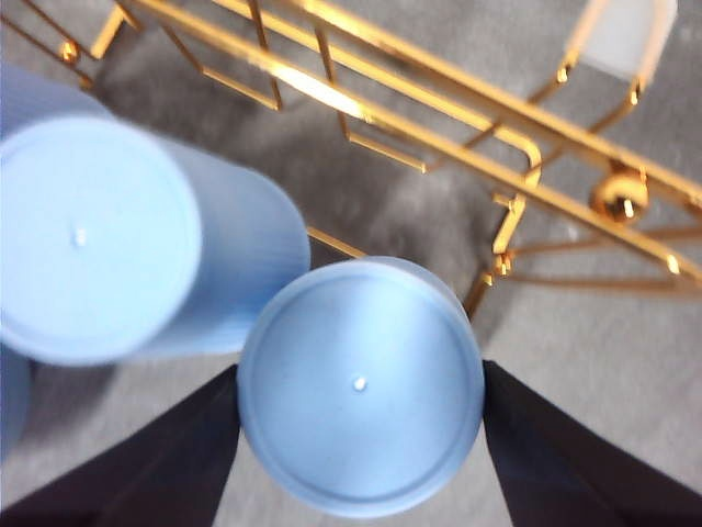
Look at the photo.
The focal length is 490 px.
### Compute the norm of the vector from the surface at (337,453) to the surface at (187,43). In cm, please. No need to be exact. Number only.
23

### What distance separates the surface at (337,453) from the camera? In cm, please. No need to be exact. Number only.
11

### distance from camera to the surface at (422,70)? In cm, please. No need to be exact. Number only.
10

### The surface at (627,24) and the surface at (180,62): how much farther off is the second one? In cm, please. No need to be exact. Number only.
15

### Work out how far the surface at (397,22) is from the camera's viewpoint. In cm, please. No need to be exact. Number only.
25

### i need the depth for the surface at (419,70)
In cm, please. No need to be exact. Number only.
10

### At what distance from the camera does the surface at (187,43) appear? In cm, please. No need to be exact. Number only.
26

